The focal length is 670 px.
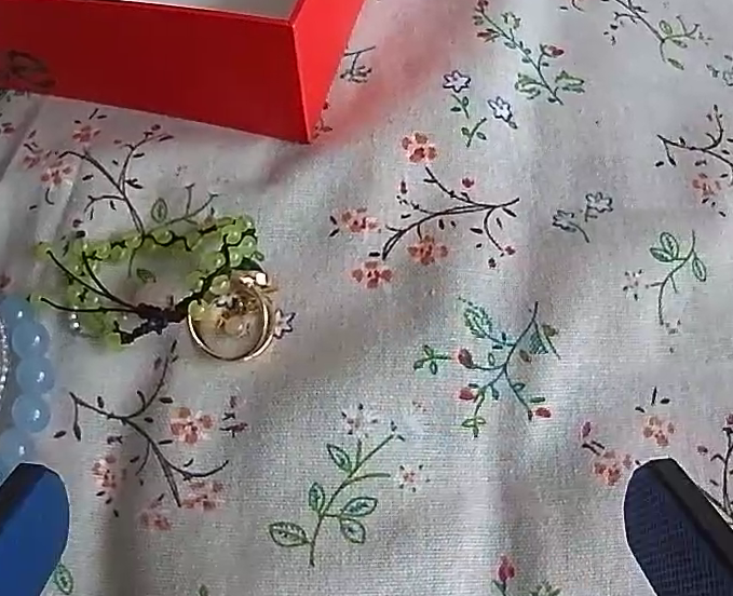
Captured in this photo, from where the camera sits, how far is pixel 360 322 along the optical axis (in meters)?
0.192

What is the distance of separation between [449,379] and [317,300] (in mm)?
45

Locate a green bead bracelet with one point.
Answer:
(153, 261)

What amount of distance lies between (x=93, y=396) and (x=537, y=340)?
0.130 metres

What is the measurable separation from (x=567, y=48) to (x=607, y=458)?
5.99 inches

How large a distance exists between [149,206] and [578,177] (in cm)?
14.1

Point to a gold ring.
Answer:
(232,323)

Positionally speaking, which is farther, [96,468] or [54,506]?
[96,468]

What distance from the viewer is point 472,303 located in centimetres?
19.4

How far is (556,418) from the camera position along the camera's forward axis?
184 mm

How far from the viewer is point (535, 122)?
22.1cm

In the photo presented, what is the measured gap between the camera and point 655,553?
0.096 meters

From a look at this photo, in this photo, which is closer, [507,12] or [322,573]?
[322,573]

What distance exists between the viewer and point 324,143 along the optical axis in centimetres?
21.2

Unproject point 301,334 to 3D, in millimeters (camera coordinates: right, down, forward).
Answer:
(-19, 10, 190)

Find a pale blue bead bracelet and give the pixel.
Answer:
(22, 393)

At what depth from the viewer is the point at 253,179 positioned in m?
0.207

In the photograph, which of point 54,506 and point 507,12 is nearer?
point 54,506

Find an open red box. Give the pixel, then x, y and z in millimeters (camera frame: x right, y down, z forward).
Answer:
(153,48), at (-64, -75, 184)

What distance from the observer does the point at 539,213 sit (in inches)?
8.30

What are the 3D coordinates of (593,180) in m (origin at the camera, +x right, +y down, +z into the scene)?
(0.077, -0.039, 0.214)
